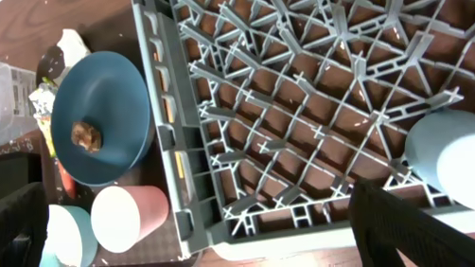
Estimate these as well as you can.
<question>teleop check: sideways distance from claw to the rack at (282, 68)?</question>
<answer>The horizontal offset in the image from the tool tip to the rack at (282, 68) is 3.8 inches right.</answer>
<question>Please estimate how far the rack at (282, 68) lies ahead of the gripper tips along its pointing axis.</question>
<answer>The remaining forward travel before the fingers are even with the rack at (282, 68) is 11.4 inches.</answer>
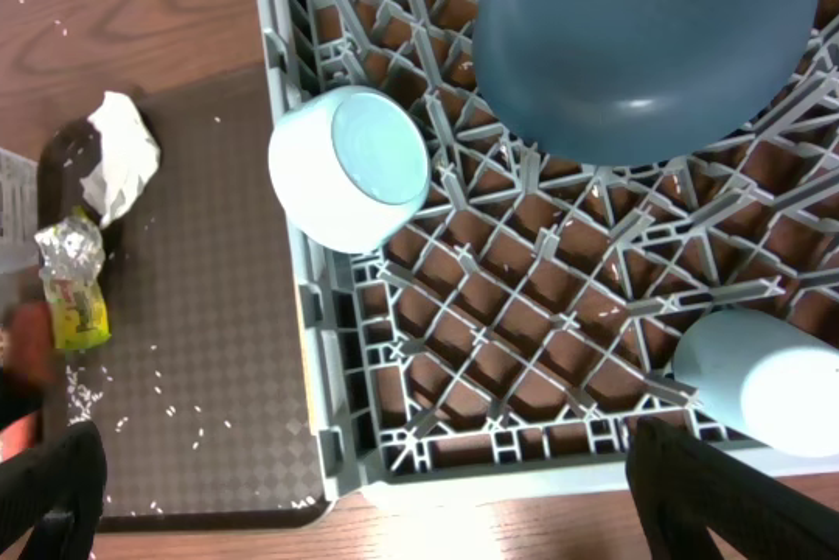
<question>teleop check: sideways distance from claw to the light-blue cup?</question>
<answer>The horizontal offset in the image from the tool tip to the light-blue cup is 8.0 inches right.</answer>
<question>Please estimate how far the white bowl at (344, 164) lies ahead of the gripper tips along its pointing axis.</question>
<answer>The remaining forward travel before the fingers are even with the white bowl at (344, 164) is 9.7 inches.</answer>
